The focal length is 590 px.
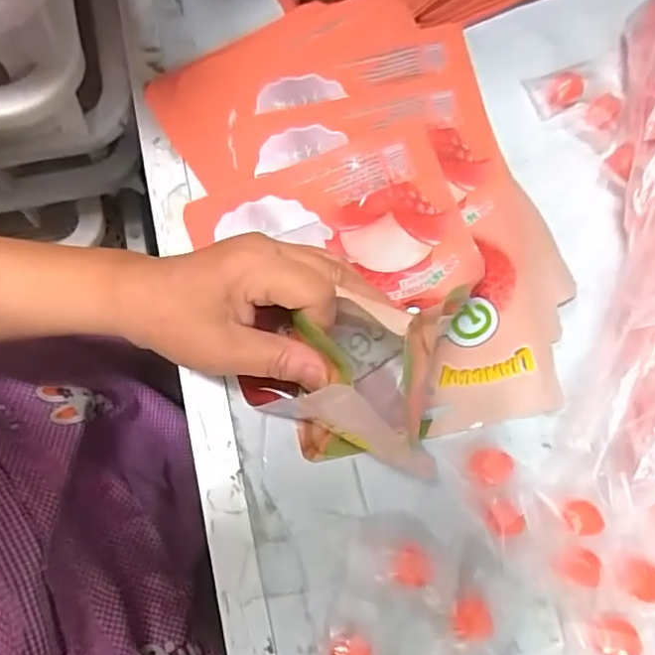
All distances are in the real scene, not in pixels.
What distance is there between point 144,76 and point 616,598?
16.40 inches

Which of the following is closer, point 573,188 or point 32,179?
point 573,188

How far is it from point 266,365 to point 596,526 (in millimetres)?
184

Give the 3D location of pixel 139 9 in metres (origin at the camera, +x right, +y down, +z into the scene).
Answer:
(-0.128, -0.212, 0.413)

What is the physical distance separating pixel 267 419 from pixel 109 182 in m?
0.285

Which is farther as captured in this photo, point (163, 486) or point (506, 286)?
point (163, 486)

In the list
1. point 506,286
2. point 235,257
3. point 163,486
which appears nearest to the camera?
point 235,257

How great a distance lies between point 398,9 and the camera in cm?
40.1

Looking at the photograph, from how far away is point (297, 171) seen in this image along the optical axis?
36.9 cm

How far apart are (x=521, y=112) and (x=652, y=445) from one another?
23.2cm

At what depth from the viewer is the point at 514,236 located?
36.1 cm

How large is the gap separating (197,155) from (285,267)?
146 millimetres

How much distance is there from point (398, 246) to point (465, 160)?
0.242 feet

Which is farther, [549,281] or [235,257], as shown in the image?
[549,281]

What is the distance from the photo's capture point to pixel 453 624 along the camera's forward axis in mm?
287

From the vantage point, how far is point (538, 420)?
33.9 centimetres

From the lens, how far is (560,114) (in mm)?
409

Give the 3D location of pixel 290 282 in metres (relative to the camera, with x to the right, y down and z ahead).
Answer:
(-0.017, -0.020, 0.268)

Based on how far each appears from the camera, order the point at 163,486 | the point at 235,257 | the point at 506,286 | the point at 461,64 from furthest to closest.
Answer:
the point at 163,486 > the point at 461,64 > the point at 506,286 > the point at 235,257

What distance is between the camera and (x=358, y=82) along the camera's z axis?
1.293 feet

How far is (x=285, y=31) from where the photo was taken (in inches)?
15.65

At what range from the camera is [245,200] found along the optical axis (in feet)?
1.186

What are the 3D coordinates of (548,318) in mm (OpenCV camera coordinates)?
(128, -4, 353)
